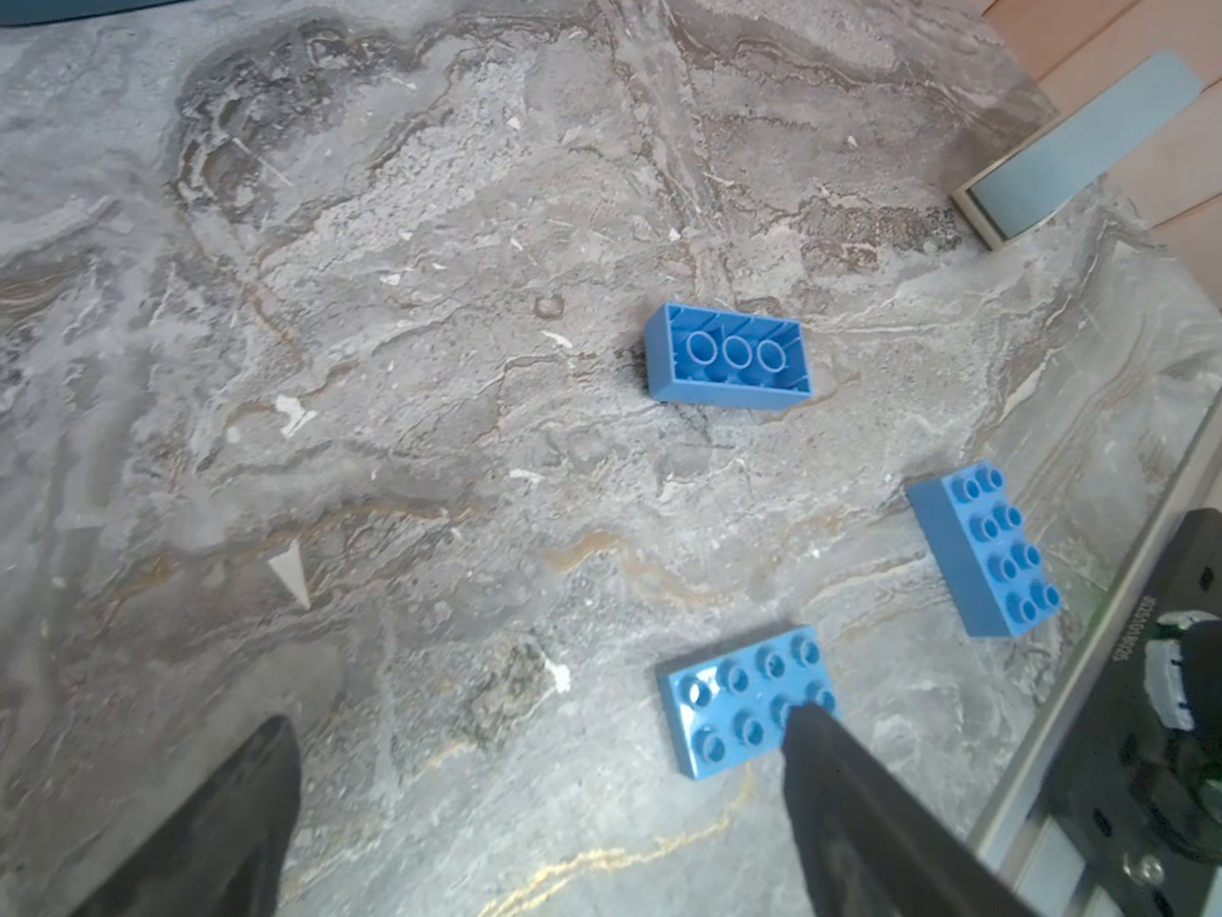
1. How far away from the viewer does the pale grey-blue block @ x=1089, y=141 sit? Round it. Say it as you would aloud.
thirty centimetres
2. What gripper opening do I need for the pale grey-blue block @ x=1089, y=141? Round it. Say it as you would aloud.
three centimetres
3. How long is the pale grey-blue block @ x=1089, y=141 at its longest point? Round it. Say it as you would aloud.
fifteen centimetres
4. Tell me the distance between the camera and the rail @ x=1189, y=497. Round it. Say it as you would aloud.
thirty-three centimetres
